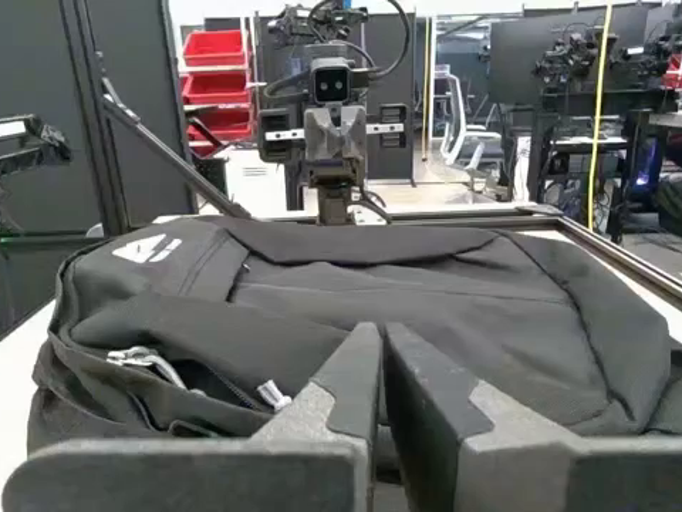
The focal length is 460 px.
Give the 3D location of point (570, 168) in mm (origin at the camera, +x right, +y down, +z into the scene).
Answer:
(1166, -445, 2358)

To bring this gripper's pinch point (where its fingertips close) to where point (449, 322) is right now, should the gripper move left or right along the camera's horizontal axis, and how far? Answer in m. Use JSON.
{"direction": "right", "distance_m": 0.064}

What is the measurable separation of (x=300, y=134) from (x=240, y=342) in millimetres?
393

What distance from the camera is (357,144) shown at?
1.839 feet

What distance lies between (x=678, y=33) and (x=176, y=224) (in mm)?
2520

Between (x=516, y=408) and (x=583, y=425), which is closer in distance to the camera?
(x=516, y=408)

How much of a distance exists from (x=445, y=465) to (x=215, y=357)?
19.3 cm

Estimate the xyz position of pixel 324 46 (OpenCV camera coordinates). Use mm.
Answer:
(-22, -275, 605)

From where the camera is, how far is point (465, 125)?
3.380m

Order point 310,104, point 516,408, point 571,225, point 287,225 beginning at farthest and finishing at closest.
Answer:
point 571,225 > point 310,104 > point 287,225 > point 516,408

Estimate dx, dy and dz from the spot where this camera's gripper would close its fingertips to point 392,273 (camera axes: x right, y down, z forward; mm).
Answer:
(36, -4, 291)

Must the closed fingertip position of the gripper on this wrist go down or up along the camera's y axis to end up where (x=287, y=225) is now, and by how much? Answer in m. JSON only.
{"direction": "up", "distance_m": 0.049}

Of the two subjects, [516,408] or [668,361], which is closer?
[516,408]

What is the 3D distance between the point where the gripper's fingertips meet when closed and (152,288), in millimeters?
215

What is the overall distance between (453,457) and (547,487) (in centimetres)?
2.2

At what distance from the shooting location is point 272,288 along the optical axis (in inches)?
13.16

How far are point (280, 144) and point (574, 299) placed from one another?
0.387m

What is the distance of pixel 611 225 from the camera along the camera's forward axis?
2605mm

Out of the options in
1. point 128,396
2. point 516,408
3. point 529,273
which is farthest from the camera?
point 529,273

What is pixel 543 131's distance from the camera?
236.9 centimetres

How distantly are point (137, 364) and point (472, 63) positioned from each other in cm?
364.5

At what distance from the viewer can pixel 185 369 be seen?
0.245 meters

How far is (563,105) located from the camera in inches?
87.59

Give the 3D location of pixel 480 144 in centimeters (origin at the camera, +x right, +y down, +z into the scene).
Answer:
(99.5, -79.5, 330.3)

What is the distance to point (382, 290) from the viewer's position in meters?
0.343

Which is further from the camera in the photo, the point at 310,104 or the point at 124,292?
the point at 310,104

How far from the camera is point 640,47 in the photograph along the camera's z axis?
6.954 feet
